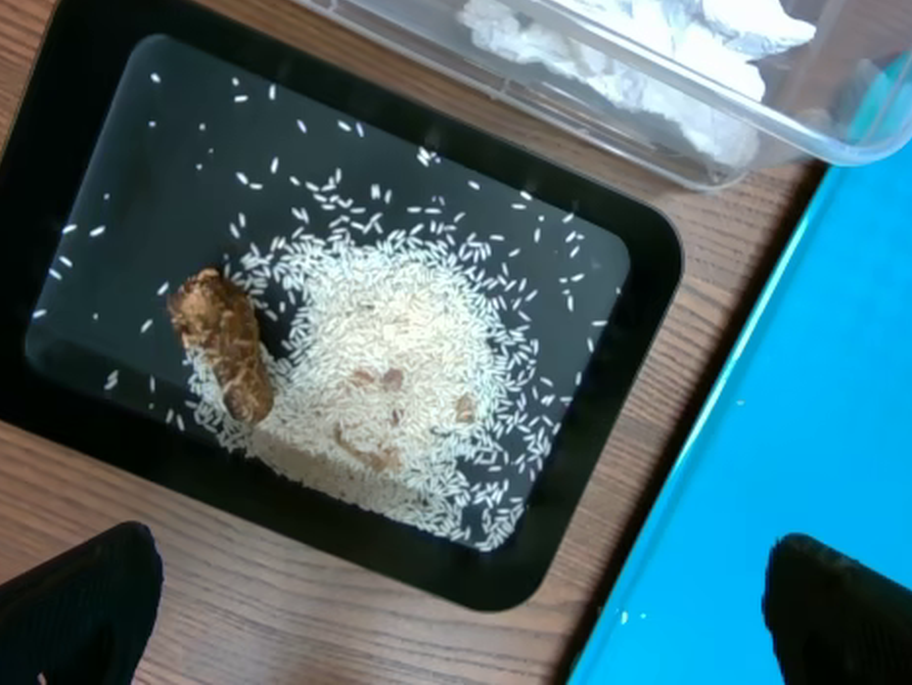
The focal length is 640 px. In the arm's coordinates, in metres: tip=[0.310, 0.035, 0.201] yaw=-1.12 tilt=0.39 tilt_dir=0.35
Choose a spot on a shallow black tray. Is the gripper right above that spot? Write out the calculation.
Shallow black tray: pixel (114, 12)
Where the gripper would land: (445, 377)
Error right in the image: about -0.138 m
Error up in the image: about 0.153 m
Image right, in the arm's axes = (cos(yaw), sin(yaw)) = (cos(-1.12), sin(-1.12)) = (0.436, -0.900)
Image up, in the arm's axes = (-sin(yaw), cos(yaw)) = (0.900, 0.436)
Move = error right * image right + error up * image up = -0.138 * (0.436, -0.900) + 0.153 * (0.900, 0.436) = (0.078, 0.191) m
New position = tip + move = (0.310, 0.035) + (0.078, 0.191) = (0.388, 0.226) m
Length of the move = sqrt(0.078^2 + 0.191^2) = 0.206 m
Lined up (within 0.02 m)? 0.206 >= 0.02, so no
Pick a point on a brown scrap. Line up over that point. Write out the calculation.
Brown scrap: pixel (210, 304)
Where the gripper would land: (445, 377)
Error right in the image: about -0.101 m
Error up in the image: about 0.033 m
Image right, in the arm's axes = (cos(yaw), sin(yaw)) = (cos(-1.12), sin(-1.12)) = (0.436, -0.900)
Image up, in the arm's axes = (-sin(yaw), cos(yaw)) = (0.900, 0.436)
Move = error right * image right + error up * image up = -0.101 * (0.436, -0.900) + 0.033 * (0.900, 0.436) = (-0.014, 0.105) m
New position = tip + move = (0.310, 0.035) + (-0.014, 0.105) = (0.296, 0.140) m
Length of the move = sqrt((-0.014)^2 + 0.105^2) = 0.106 m
Lined up before moving (within 0.02 m)? 0.106 >= 0.02, so no
